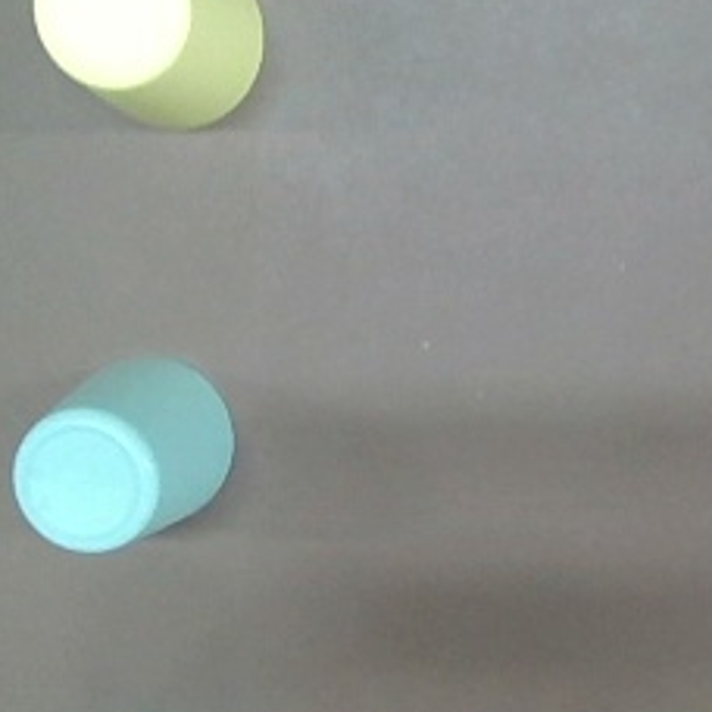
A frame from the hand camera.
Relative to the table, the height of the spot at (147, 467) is 3.3 in.
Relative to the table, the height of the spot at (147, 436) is 3.1 in.
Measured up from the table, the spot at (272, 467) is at 0.0 in.
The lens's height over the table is 20.6 in.
